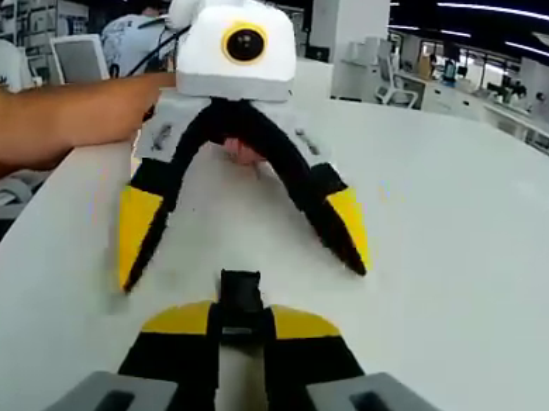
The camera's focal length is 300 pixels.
(1) Distance between the point at (72, 207) and the buckle @ (241, 296) please
Solution: 154 mm
(2) The point at (345, 40) vs the point at (140, 323), which is nearer the lens?
Solution: The point at (140, 323)
(3) Say the depth of the buckle @ (241, 296).
Solution: 134 mm
(4) whether the point at (263, 410) is farther from the viewer than the point at (109, 145)
Solution: Nope
